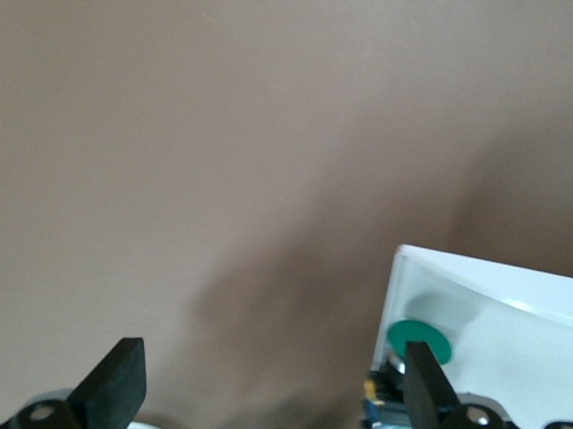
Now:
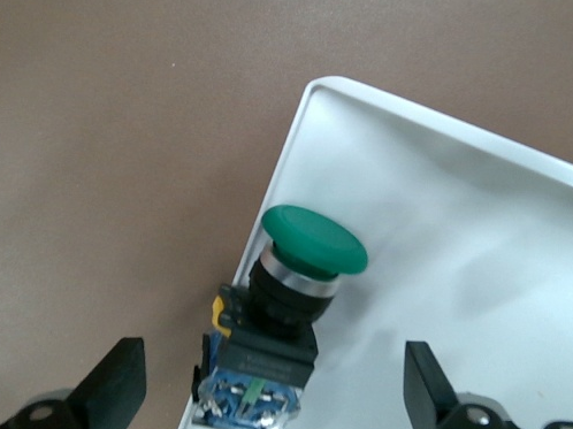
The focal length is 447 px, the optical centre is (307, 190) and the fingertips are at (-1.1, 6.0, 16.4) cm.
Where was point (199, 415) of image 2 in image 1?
out of view
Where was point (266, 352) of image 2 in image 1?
[403, 411]
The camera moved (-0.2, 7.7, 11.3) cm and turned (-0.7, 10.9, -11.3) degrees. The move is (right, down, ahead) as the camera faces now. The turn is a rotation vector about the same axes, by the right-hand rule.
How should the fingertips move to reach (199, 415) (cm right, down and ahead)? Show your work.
Same point in image 1: out of view, so can't triangulate
Estimated depth: about 17.4 cm
Right of the camera: about -4.3 cm
Down from the camera: about 8.9 cm
Offset = (right, down, depth) - fingertips = (-4.3, 8.9, 17.4) - (-1.1, 6.0, 16.4) = (-3.2, 2.9, 1.0) cm
Between the fingers? no
